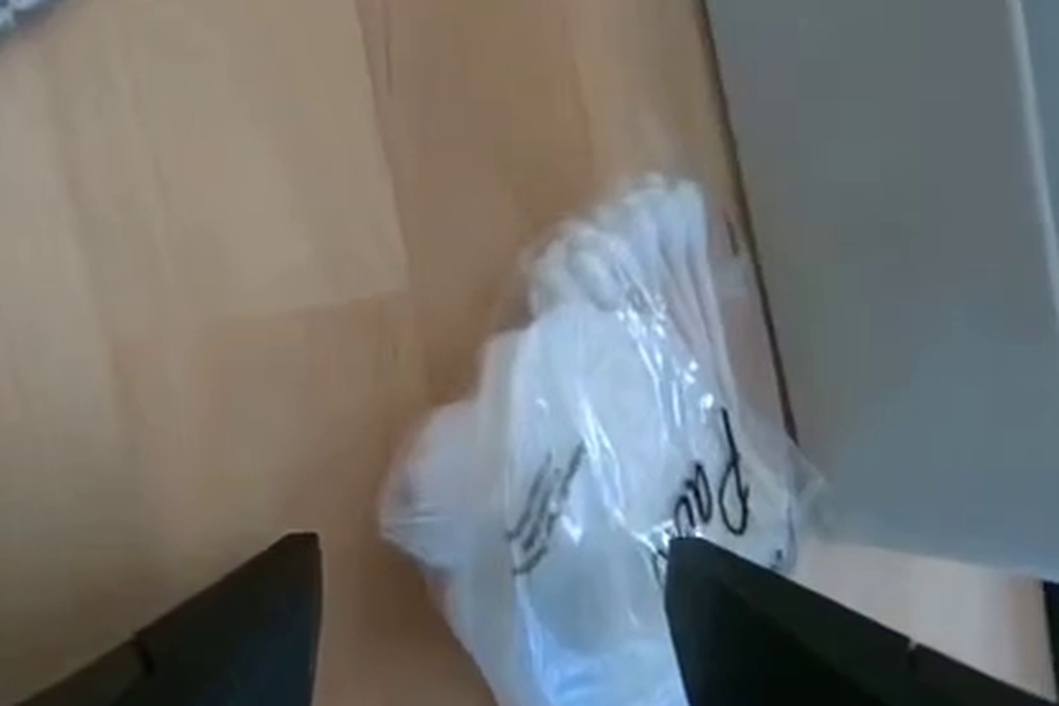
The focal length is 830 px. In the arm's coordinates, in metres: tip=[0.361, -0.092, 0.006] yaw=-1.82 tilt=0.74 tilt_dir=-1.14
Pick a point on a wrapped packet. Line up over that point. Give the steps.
Wrapped packet: pixel (597, 541)
Where the gripper would land: (436, 567)
Error right in the picture ≈ 0.027 m
Error up in the picture ≈ 0.004 m
Picture right, in the arm's axes = (cos(yaw), sin(yaw)) = (cos(-1.82), sin(-1.82)) = (-0.247, -0.969)
Picture up, in the arm's axes = (-sin(yaw), cos(yaw)) = (0.969, -0.247)
Move = error right · picture right + error up · picture up = 0.027 · (-0.247, -0.969) + 0.004 · (0.969, -0.247) = (-0.003, -0.027) m
Target = tip + move = (0.361, -0.092) + (-0.003, -0.027) = (0.358, -0.119) m
Length of the move = √((-0.003)² + (-0.027)²) = 0.027 m
Already lined up (within 0.02 m)? 0.027 ≥ 0.02, so no
